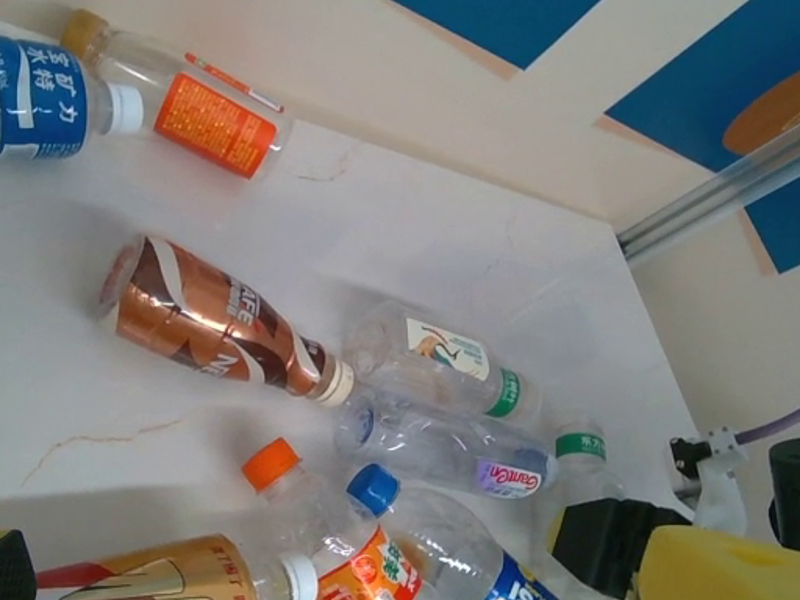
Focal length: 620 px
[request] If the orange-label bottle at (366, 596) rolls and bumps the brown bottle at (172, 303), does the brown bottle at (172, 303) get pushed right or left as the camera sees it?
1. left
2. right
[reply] 1.
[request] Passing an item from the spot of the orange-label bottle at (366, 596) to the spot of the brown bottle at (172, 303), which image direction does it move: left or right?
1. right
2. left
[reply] 2.
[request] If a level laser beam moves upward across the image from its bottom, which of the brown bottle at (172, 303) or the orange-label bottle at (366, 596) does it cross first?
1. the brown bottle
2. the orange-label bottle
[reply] 2.
